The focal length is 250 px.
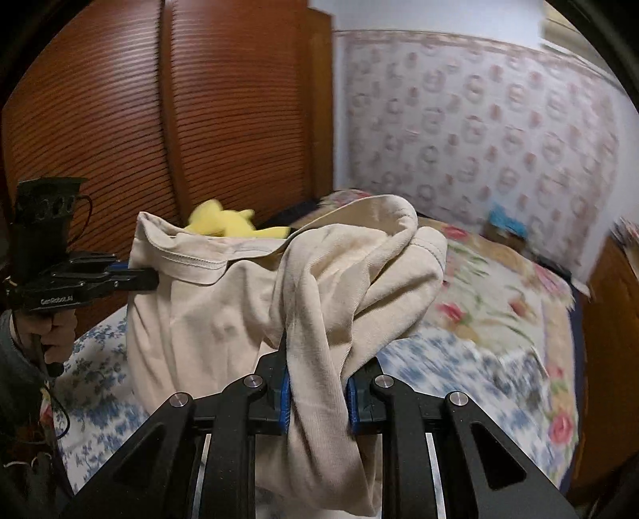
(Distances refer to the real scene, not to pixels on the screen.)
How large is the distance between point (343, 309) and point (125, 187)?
0.958 metres

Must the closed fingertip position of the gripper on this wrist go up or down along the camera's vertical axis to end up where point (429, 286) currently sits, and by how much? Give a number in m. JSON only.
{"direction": "up", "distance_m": 0.031}

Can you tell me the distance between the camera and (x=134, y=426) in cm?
24.1

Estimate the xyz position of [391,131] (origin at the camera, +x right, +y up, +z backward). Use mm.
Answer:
(542, 1088, -1607)

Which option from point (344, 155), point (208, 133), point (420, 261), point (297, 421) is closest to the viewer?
point (297, 421)

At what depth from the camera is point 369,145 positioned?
1779mm

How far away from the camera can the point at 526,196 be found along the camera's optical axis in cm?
118.0

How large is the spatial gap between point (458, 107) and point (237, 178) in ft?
4.887

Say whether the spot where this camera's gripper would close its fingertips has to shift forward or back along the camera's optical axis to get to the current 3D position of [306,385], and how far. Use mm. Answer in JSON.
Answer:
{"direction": "back", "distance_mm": 48}

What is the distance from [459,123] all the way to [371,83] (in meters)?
0.739

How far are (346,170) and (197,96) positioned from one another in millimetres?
1516

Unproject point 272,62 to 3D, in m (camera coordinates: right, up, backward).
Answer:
(-0.233, 1.035, -0.871)

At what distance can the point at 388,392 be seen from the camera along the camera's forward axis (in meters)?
0.074

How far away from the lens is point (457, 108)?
47.71 inches

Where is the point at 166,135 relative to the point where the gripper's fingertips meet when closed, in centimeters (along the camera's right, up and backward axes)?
(-57.3, 55.8, -56.5)

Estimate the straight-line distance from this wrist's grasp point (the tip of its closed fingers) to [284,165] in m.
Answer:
1.287

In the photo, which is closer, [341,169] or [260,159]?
[260,159]

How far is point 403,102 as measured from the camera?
1.424m

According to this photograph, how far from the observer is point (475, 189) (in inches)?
56.17

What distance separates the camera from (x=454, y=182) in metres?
1.509

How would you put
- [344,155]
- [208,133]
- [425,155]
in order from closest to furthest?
[208,133] < [425,155] < [344,155]

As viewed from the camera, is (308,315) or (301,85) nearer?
(308,315)

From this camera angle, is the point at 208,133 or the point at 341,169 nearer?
the point at 208,133

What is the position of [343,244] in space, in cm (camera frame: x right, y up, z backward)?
(1.1, 1.4, -11.4)

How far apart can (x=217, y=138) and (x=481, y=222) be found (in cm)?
172.5

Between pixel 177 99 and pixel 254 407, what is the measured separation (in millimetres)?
1049

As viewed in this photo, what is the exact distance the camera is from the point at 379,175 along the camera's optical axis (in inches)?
73.32
